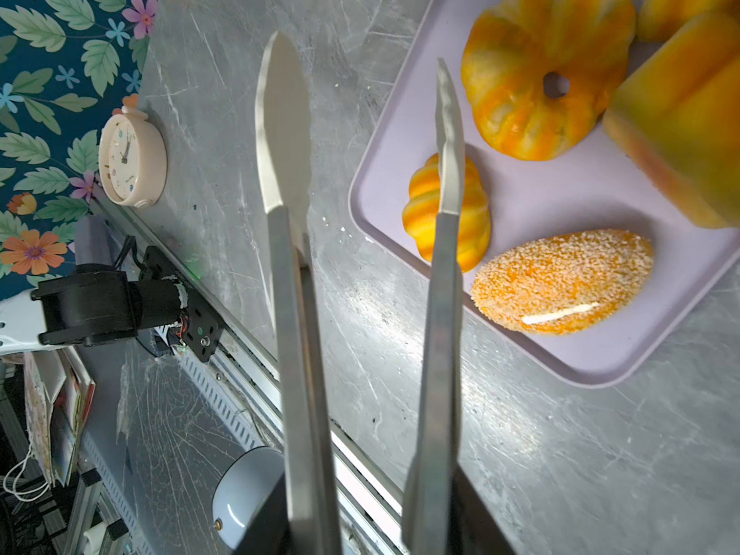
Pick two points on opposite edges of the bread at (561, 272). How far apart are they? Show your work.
Physical size ≈ 6.0 cm
Endpoints: (555, 237), (573, 332)
Size in the image = sqrt((573 - 555)^2 + (332 - 237)^2) = 97 px
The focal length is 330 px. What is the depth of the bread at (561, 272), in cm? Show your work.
Distance from the camera = focal length * physical size / size in the image = 330 * 6.0 / 97 = 20.4 cm
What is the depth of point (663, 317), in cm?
22.4
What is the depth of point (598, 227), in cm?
24.1
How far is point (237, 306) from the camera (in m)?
0.45
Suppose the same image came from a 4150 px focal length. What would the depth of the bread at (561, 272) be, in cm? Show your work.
Distance from the camera = focal length * physical size / size in the image = 4150 * 6.0 / 97 = 256.7 cm
